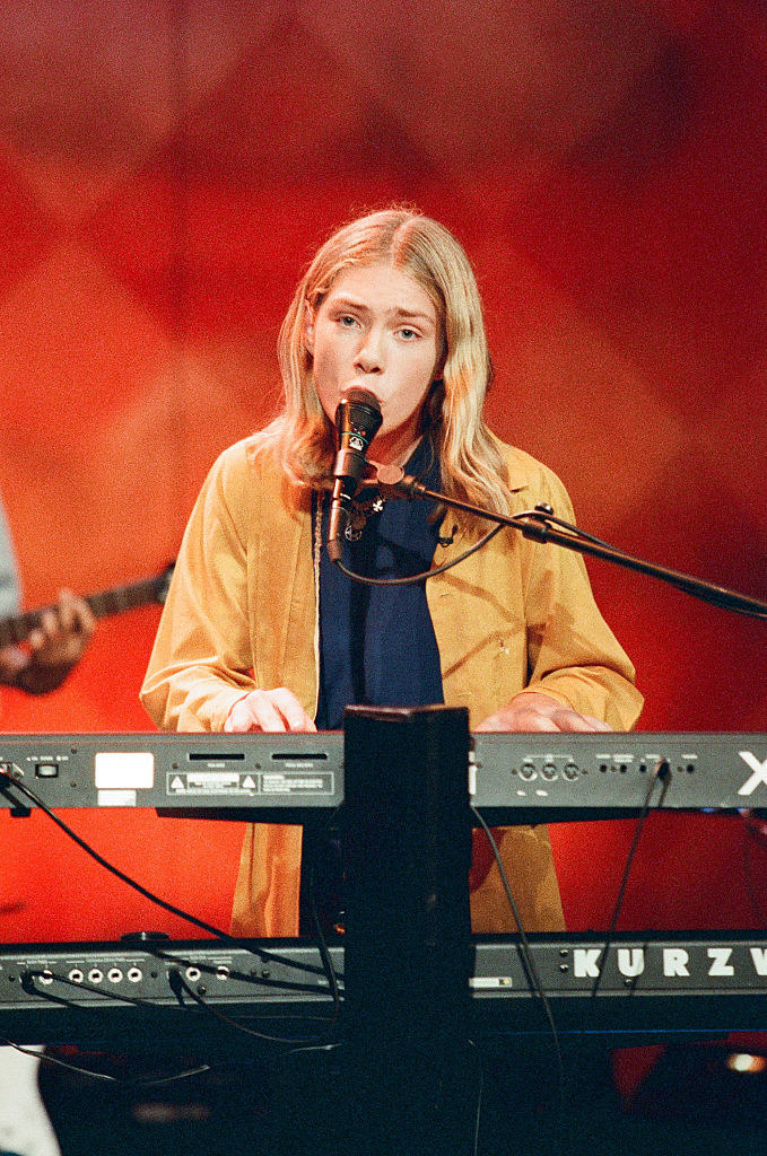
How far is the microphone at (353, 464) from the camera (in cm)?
888.3
